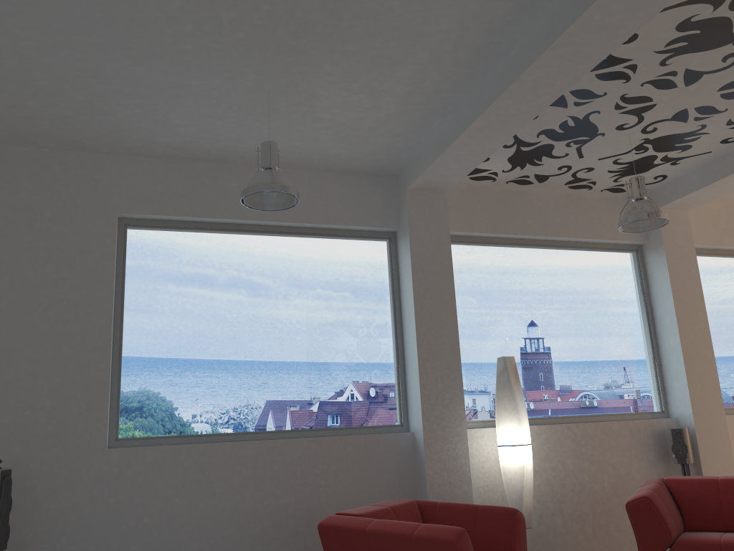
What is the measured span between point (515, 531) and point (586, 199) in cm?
368

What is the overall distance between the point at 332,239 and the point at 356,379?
1250mm

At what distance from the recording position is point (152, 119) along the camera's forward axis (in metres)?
4.62

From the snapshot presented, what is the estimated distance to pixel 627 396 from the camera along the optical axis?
6.28m

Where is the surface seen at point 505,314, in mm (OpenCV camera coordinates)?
(1324, 373, 6069)

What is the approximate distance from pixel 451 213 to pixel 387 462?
92.3 inches

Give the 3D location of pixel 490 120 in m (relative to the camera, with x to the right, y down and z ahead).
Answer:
(0.87, -1.09, 4.47)

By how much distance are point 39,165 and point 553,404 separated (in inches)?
193

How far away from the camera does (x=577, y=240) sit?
6.48 metres

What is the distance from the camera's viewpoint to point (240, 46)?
381cm

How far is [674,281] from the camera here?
21.0ft

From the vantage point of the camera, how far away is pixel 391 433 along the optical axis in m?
5.30

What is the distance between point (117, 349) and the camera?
16.0 feet

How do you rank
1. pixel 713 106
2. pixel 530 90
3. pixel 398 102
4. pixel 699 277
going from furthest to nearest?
pixel 699 277 → pixel 713 106 → pixel 398 102 → pixel 530 90

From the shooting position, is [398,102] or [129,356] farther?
[129,356]

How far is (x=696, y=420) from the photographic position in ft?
19.9

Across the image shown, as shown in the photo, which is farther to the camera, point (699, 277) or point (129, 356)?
point (699, 277)

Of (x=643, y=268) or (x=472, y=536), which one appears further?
(x=643, y=268)

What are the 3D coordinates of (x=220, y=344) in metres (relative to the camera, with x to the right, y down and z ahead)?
(-1.19, 0.56, 5.16)

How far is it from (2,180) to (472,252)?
402 centimetres

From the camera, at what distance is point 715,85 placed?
4565 mm

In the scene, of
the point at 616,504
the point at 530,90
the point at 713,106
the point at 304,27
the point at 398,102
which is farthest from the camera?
the point at 616,504

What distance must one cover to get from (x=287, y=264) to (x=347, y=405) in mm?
1311
